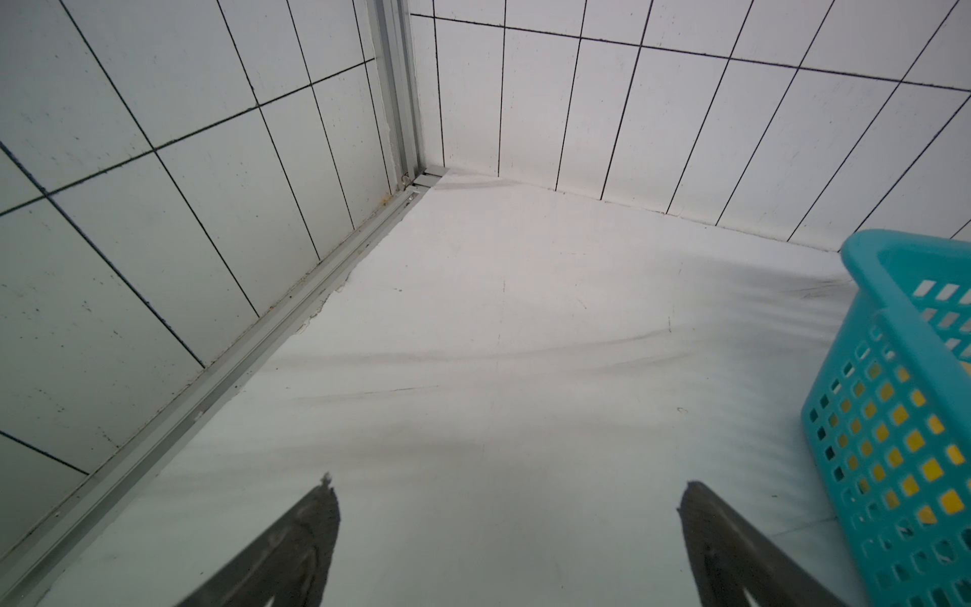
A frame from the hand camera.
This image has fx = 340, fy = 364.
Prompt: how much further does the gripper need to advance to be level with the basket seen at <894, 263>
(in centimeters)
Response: Around 9.2 centimeters.

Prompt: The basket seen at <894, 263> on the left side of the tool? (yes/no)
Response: No.

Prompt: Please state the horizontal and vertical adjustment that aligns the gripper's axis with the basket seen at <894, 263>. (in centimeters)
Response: Right by 19.1 centimeters; up by 3.1 centimeters.

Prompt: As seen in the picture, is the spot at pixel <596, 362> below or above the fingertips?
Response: Above.

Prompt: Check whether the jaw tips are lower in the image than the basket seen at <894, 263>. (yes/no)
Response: Yes.

